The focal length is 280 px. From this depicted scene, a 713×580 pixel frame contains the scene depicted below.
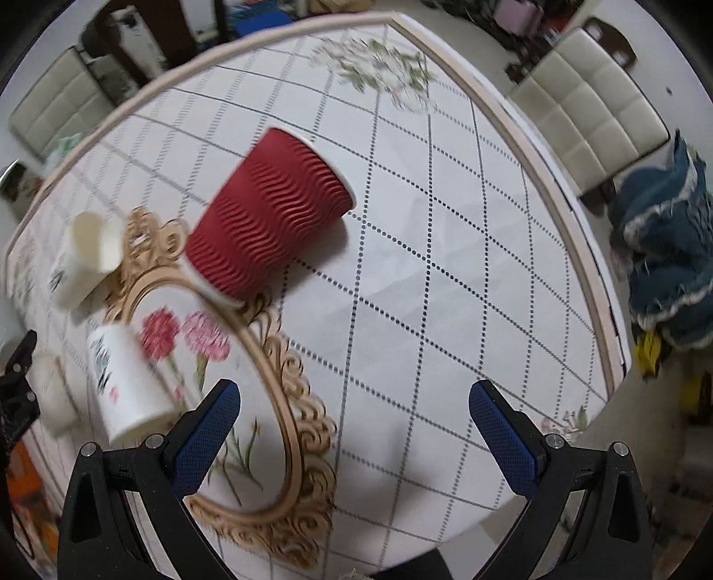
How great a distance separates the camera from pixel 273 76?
0.24 metres

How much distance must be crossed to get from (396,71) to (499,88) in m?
0.16

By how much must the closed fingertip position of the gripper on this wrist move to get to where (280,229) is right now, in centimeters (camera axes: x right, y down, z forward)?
(-4.5, -8.0, 2.6)

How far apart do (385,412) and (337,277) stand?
0.12 m

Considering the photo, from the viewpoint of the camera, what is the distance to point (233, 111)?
8.97 inches

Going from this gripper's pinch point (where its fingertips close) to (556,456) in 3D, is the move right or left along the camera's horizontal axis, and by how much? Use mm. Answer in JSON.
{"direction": "right", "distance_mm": 58}

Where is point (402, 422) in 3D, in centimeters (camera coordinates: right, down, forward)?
(4.0, 9.9, 21.0)

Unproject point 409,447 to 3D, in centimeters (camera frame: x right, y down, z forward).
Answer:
(4.7, 12.4, 20.8)

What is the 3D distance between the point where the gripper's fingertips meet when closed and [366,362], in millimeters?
85

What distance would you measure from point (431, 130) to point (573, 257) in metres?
0.22

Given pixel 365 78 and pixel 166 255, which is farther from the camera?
pixel 365 78

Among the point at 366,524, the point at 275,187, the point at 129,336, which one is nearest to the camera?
the point at 275,187

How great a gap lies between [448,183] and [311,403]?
0.763ft

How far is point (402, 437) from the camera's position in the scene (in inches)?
8.20

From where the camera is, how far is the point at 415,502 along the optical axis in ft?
0.66

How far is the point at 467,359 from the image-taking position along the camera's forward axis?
0.22m

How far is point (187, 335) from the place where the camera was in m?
0.20

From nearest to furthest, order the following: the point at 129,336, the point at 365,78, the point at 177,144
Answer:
1. the point at 129,336
2. the point at 177,144
3. the point at 365,78

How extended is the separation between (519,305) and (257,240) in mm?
231

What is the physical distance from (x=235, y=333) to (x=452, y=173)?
248 millimetres

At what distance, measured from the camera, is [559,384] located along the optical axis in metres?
0.22

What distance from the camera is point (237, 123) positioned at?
8.92 inches

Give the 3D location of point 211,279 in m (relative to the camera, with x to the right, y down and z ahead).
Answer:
(-0.088, -0.014, 0.153)

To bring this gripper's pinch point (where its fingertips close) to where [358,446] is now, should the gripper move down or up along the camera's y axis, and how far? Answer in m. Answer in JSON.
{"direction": "down", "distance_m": 0.082}

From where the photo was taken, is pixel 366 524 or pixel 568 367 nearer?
pixel 366 524

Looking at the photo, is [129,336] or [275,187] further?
[129,336]

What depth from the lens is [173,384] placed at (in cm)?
19.8
